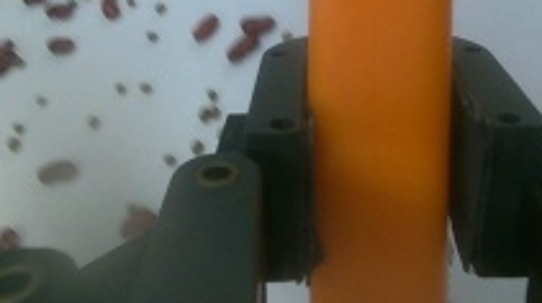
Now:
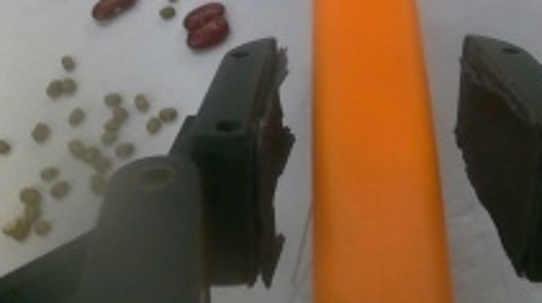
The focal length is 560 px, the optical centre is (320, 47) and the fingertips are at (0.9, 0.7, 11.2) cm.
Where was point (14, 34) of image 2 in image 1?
[170, 77]
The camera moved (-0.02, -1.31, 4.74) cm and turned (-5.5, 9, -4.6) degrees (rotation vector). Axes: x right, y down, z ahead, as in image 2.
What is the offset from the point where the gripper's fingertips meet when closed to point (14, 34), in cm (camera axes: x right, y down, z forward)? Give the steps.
In image 1: (170, 77)
Lens distortion: small
Corrected for the turn = (170, 77) rotated by (5.5, -9, 4.6) degrees = (71, 7)
Parallax in x = 71 - 14 = 57 px
Pixels from centre = 71 - 320 = -249 px
Depth = (focal length × move right - pixels from centre × move ahead) / parallax = (560 × (-0.02) - (-249) × 4.74) / 57 = (-11.2 - (-1180.26)) / 57 = 1169.06 / 57 = 20.5 cm
Right of the camera = (x - centre x) × depth / focal length = (14 - 320) × 20.5 / 560 = -11.2 cm
Down from the camera = (y - centre y) × depth / focal length = (34 - 47) × 20.5 / 560 = -0.5 cm
Offset = (right, down, depth) - fingertips = (-11.2, -0.5, 20.5) - (0.9, 0.7, 11.2) = (-12.1, -1.2, 9.3) cm
Is that point where the fingertips would close? no
